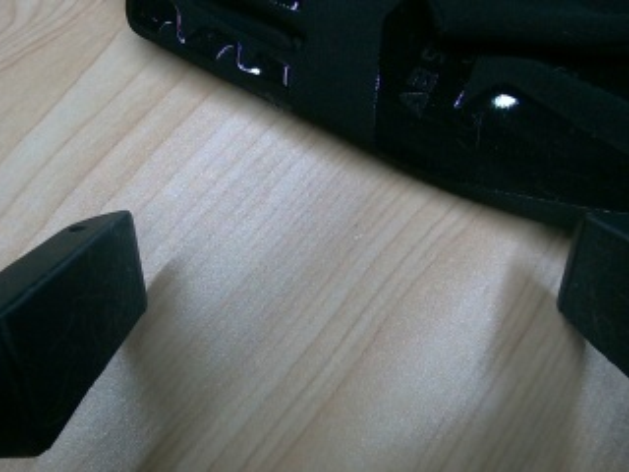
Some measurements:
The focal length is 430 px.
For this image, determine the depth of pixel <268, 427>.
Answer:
0.087 metres
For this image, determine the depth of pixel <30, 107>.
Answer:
0.118 metres
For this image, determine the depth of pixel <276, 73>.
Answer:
0.111 metres
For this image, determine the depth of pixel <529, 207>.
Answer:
0.101 metres
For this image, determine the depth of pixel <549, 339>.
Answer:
0.093 metres
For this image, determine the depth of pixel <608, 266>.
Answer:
0.072 metres
